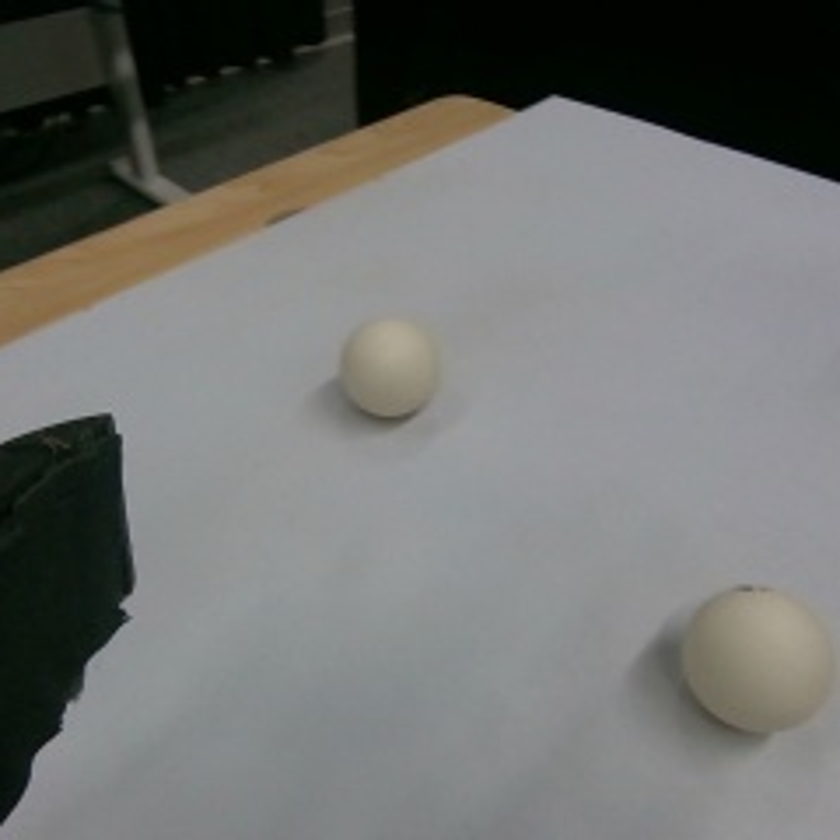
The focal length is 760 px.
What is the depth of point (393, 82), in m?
1.442
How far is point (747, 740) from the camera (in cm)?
21.7
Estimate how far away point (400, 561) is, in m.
0.261
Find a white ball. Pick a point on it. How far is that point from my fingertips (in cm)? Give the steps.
Where the fingertips would meet: pixel (494, 471), depth: about 11.4 cm
White ball: pixel (757, 645), depth: about 20.1 cm
Ahead = object depth - fingertip depth = 20.1 - 11.4 = 8.7 cm
Right of the fingertips: about 7.7 cm
Down from the fingertips: about 5.2 cm
Straight-line distance = sqrt(ahead^2 + right^2 + down^2) = sqrt(8.7^2 + 7.7^2 + 5.2^2) = 12.7 cm
